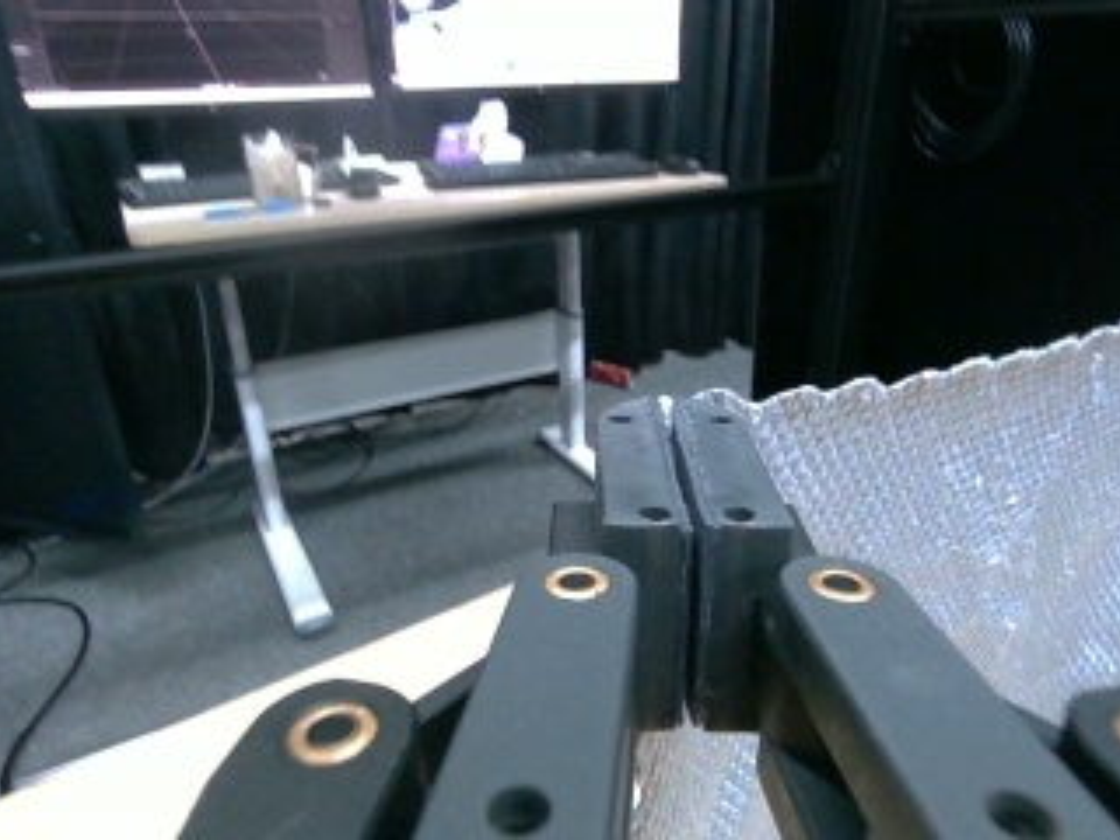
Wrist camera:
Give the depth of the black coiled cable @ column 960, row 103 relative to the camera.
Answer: 111.7 cm
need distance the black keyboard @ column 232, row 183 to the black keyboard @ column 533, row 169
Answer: 51.6 cm
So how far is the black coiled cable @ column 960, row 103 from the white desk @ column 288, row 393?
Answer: 131.2 cm
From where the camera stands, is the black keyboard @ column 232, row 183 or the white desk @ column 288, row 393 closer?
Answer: The black keyboard
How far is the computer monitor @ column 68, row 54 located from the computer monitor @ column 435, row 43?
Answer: 59.0 cm
